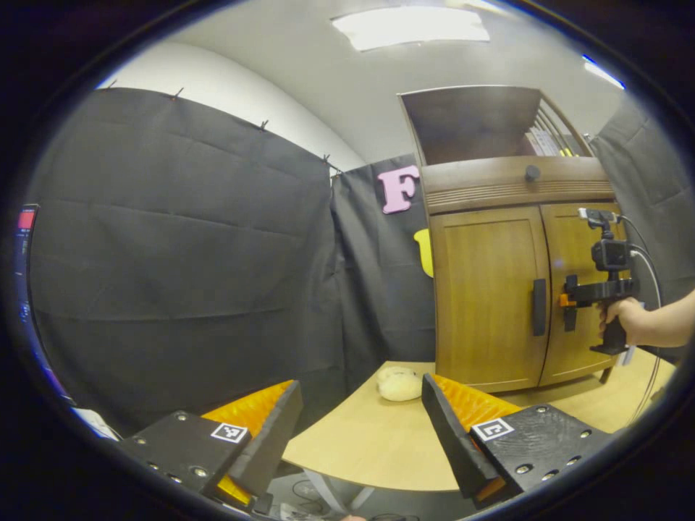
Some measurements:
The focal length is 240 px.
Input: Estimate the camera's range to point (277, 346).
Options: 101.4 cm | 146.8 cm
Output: 101.4 cm
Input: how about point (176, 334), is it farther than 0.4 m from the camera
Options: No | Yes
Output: Yes
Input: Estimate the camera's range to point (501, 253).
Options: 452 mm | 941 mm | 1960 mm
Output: 452 mm
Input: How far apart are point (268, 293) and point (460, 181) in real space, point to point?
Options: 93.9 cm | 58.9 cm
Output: 93.9 cm
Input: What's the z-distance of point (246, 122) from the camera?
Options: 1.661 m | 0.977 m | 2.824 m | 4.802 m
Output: 0.977 m
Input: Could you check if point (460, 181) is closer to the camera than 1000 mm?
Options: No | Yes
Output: Yes
